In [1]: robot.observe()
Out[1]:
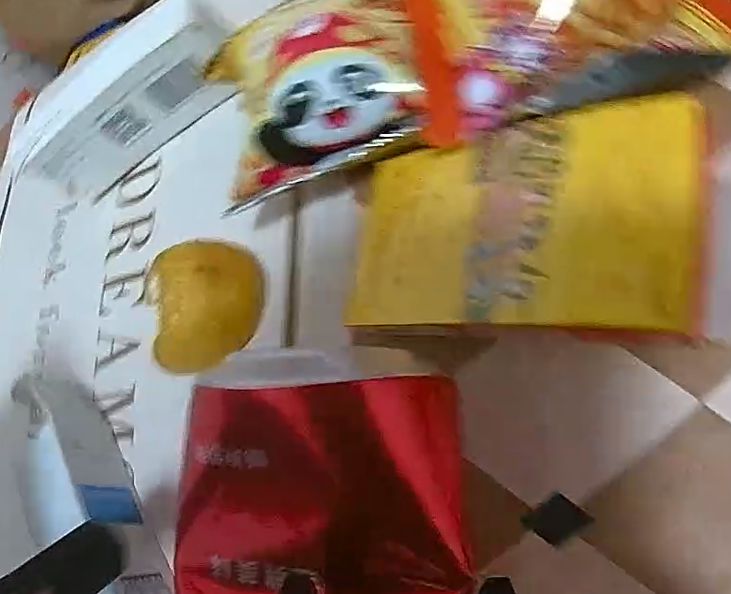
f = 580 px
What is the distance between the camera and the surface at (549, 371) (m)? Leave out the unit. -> 0.148
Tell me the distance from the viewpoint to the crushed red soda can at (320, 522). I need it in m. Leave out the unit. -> 0.108
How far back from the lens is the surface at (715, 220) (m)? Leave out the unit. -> 0.140
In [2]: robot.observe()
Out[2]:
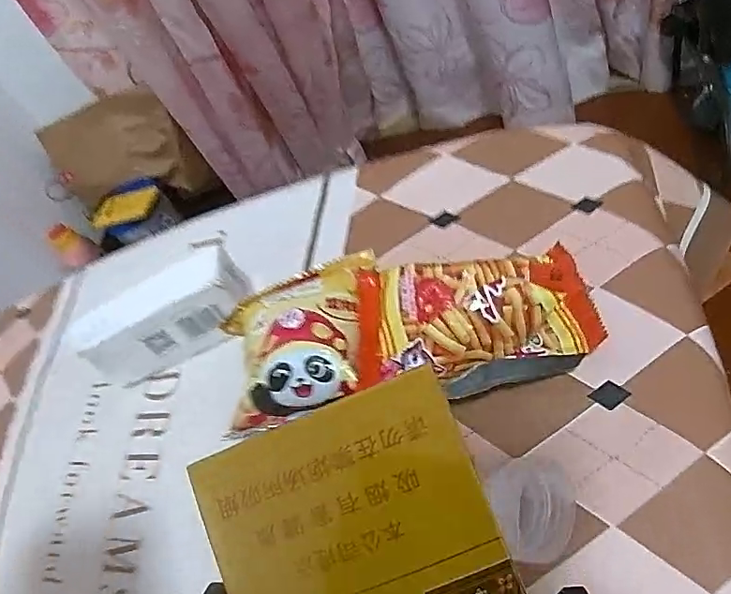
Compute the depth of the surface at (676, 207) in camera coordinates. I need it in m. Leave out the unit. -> 0.360
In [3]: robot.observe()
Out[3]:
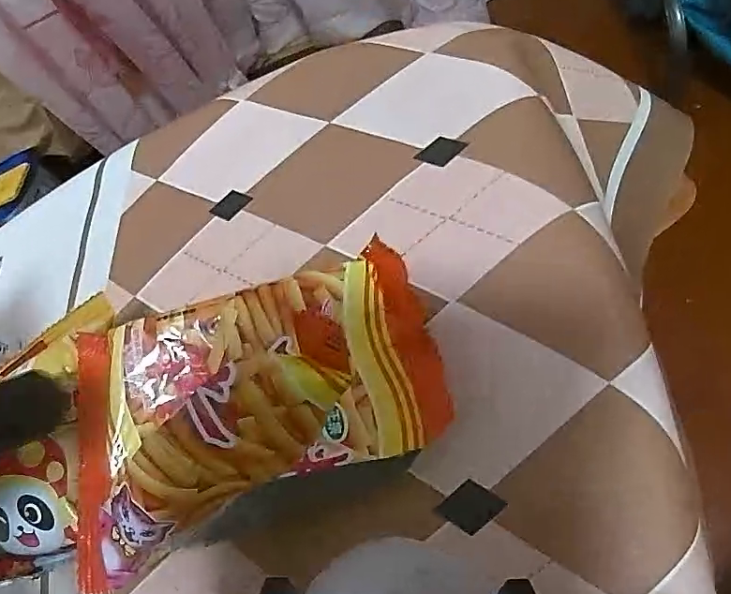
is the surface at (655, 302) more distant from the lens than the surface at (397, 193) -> Yes.
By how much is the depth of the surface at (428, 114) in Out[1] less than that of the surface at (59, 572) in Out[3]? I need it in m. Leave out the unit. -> 0.028
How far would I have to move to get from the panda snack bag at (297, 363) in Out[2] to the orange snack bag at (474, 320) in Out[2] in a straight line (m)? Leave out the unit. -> 0.079
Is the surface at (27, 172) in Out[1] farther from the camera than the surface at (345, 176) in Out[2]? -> No.
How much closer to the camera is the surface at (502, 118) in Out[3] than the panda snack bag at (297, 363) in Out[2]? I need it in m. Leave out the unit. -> 0.057
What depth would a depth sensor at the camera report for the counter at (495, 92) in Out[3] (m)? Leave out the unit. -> 0.203
